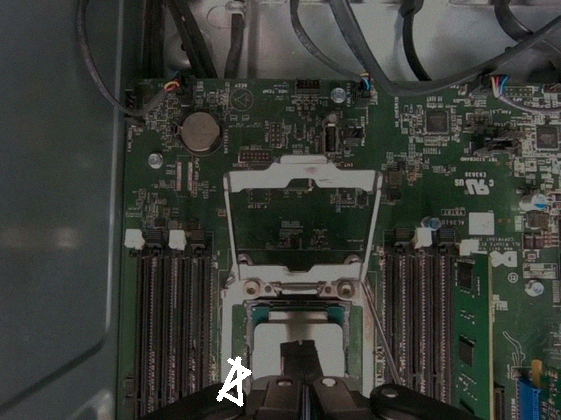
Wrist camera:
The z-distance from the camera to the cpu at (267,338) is 166 millimetres.
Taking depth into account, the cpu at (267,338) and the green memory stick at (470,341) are 92 millimetres apart.
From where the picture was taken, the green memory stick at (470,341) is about 155 millimetres away.
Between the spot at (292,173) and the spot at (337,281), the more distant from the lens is the spot at (337,281).
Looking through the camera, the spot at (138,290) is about 172 millimetres away.
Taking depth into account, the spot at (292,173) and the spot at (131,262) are 98 millimetres apart.
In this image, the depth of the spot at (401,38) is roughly 196 millimetres.
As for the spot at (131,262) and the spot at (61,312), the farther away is the spot at (131,262).
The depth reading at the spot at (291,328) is 167 millimetres.
